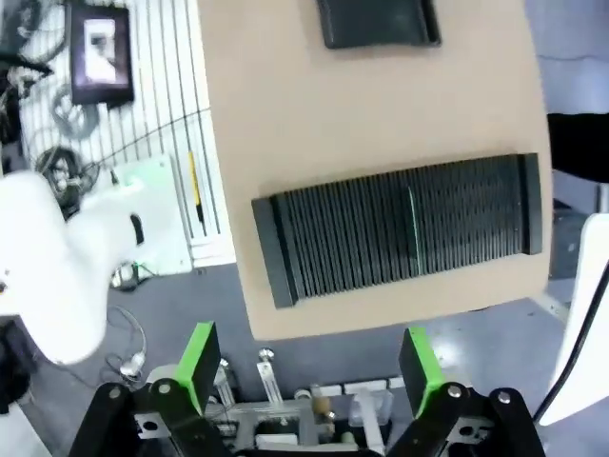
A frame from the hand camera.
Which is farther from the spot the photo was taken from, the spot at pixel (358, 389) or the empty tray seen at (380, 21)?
the spot at pixel (358, 389)
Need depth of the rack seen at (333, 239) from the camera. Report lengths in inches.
approximately 20.8 in
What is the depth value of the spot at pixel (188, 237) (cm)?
approximately 68.1 cm
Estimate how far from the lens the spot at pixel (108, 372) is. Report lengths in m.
approximately 1.621 m
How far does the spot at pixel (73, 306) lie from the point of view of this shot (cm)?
approximately 33.5 cm
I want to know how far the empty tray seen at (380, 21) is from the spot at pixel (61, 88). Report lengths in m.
approximately 0.686 m
